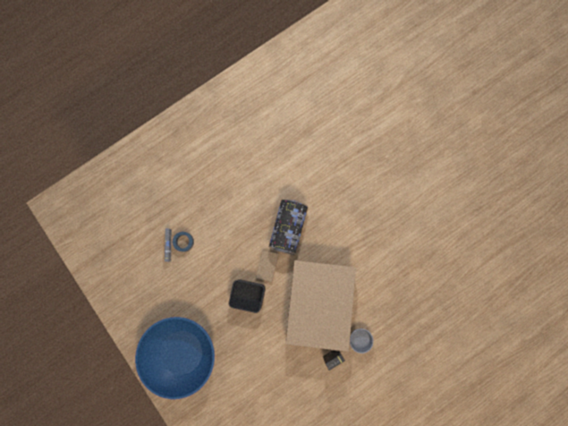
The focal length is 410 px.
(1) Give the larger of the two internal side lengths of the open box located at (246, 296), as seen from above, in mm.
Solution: 70 mm
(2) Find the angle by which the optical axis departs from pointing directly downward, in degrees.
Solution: 7°
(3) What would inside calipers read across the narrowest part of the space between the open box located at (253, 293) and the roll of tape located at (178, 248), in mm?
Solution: 133 mm
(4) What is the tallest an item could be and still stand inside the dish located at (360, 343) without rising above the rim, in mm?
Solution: 19 mm
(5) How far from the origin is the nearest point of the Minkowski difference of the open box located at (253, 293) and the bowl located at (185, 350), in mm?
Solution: 73 mm
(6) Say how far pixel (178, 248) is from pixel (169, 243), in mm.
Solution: 25 mm
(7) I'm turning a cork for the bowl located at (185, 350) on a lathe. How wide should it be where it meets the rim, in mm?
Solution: 166 mm
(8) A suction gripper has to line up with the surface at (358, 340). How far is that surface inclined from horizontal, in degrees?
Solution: 0°
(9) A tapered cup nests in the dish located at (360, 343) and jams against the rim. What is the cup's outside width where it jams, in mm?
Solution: 50 mm
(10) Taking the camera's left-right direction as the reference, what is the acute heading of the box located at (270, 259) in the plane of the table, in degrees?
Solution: 77°
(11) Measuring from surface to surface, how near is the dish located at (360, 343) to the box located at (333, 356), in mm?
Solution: 27 mm
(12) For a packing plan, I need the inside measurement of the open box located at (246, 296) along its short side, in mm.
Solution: 59 mm
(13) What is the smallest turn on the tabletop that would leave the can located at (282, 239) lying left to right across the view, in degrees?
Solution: 75°
